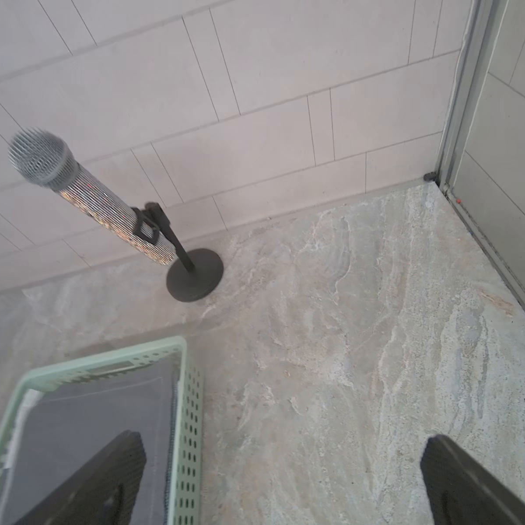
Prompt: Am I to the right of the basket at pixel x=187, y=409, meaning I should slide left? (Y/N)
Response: Y

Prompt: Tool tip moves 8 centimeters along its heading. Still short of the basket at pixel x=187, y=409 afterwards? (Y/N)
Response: Y

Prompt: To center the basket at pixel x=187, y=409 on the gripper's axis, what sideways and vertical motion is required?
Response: left: 12.2 centimeters, down: 21.7 centimeters

